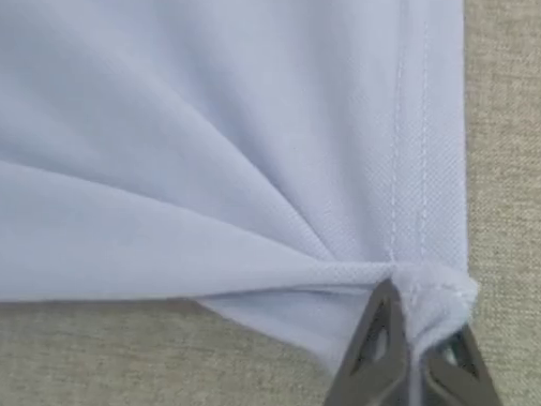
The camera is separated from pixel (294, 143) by 14 cm.
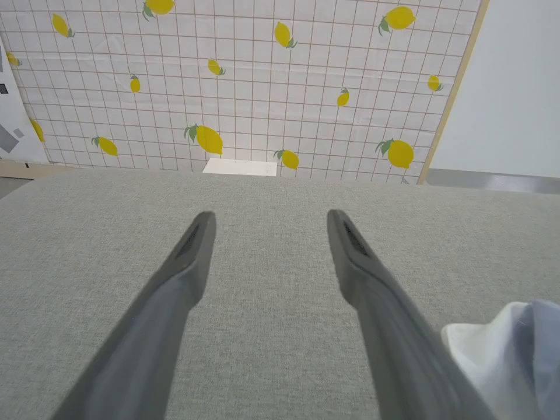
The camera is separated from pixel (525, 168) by 111 cm.
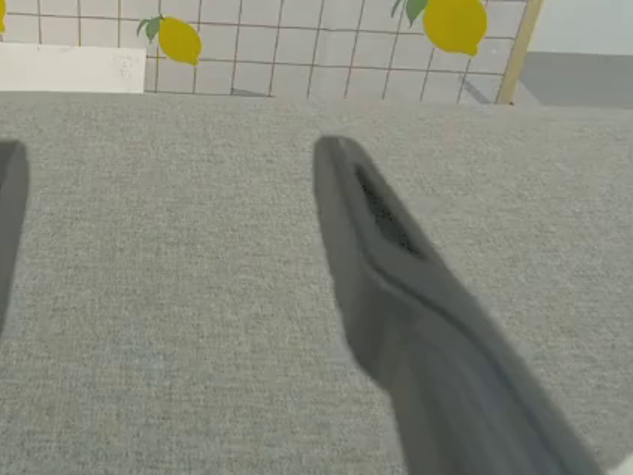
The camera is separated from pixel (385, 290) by 9 cm.
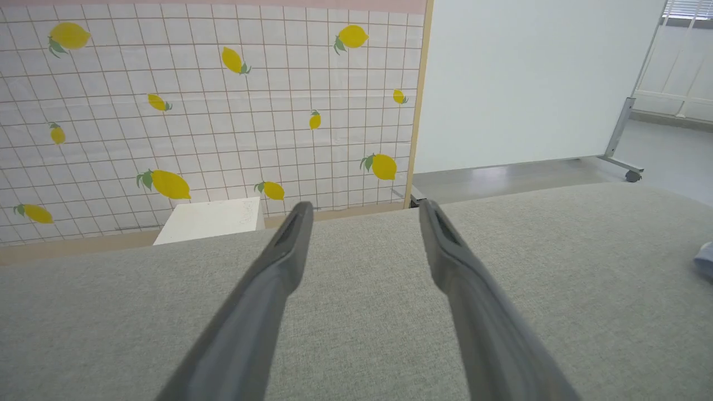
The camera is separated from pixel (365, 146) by 80 cm.
